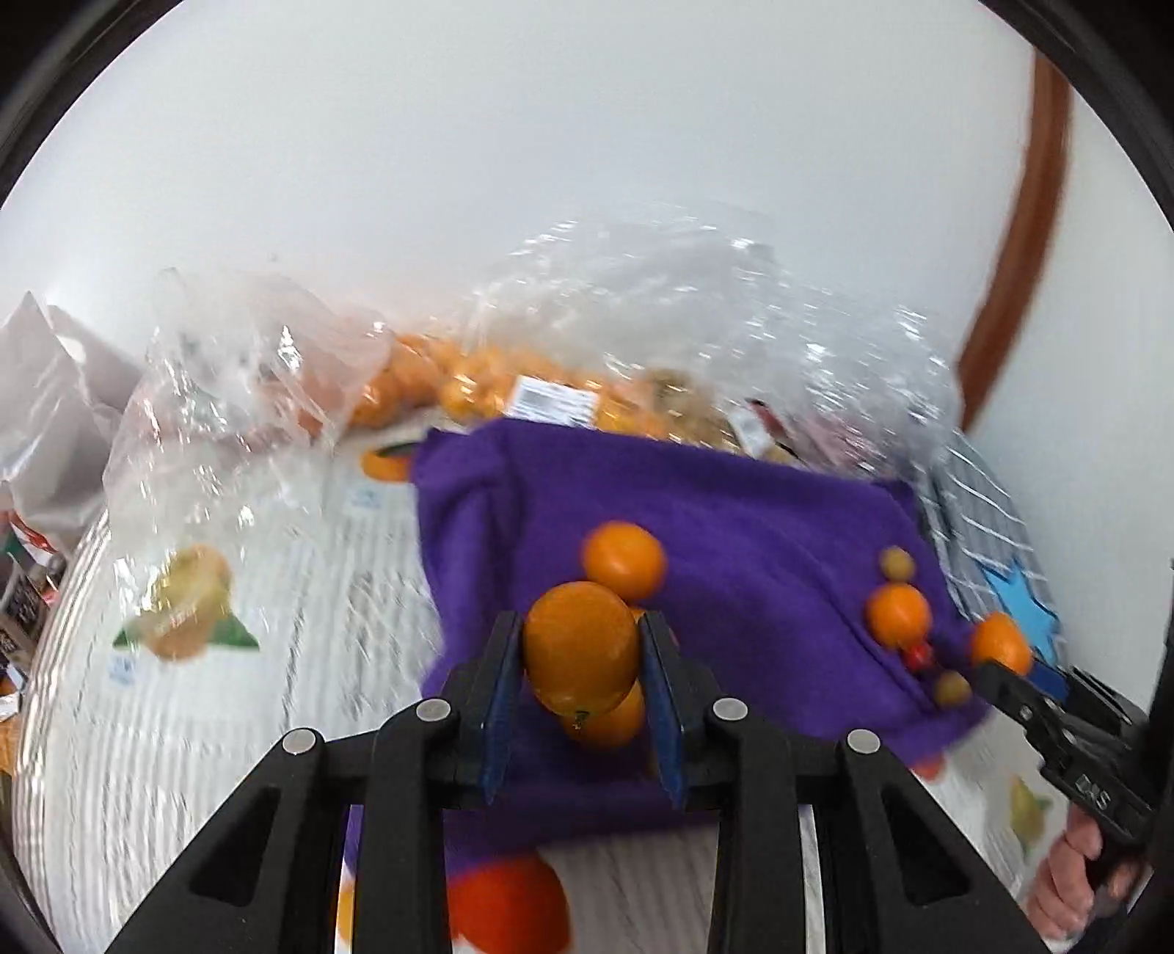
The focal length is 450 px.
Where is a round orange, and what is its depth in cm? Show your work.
Pixel: (621, 558)
Endpoints: (587, 536), (662, 581)
Apparent span = √((662 - 587)² + (581 - 536)²) = 87 px
Physical span ≈ 4.3 cm
Depth = focal length · physical span / apparent span = 450 · 4.3 / 87 = 22.2 cm
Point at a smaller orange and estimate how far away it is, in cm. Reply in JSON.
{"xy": [899, 617], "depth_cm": 21.9}
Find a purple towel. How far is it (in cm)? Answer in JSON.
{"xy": [772, 551], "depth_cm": 28.1}
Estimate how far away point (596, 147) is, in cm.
28.0
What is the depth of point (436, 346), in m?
0.31
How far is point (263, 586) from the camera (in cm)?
17.8
